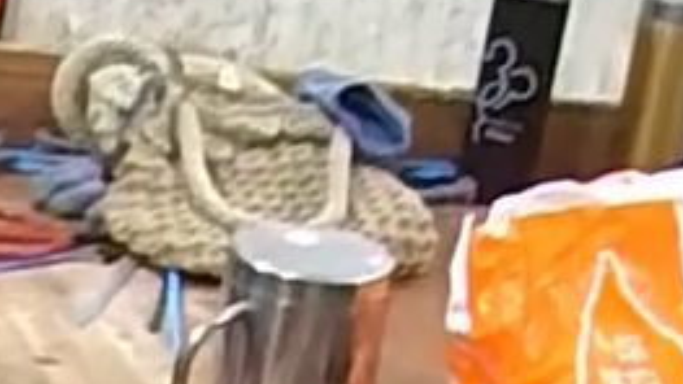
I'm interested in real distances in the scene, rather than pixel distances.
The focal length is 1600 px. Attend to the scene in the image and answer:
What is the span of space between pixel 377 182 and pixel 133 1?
69.09 inches

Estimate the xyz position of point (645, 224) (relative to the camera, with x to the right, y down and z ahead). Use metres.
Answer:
(0.140, 0.015, 0.737)

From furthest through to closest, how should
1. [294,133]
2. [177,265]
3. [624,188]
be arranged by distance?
1. [294,133]
2. [177,265]
3. [624,188]

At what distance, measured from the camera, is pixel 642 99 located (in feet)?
4.367

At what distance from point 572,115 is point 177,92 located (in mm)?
417

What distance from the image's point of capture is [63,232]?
1.058m

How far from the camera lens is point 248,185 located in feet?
3.588

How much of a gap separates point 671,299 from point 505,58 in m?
0.539

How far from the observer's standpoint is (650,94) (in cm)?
132.8

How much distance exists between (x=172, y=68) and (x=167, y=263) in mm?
154

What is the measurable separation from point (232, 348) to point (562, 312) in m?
0.175

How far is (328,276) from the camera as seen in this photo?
28.56 inches

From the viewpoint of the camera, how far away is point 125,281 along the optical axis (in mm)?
1002

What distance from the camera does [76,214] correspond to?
1073 mm

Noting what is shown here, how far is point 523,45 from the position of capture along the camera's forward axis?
124.5 centimetres

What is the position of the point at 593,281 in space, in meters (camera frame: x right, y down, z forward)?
(0.114, 0.041, 0.723)

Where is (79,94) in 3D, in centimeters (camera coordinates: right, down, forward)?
(-18.0, -6.7, 109.6)

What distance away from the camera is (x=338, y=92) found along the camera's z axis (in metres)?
1.124

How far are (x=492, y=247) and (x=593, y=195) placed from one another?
2.80 inches

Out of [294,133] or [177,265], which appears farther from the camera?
[294,133]

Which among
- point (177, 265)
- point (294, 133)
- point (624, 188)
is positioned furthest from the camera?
point (294, 133)

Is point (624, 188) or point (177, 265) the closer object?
point (624, 188)
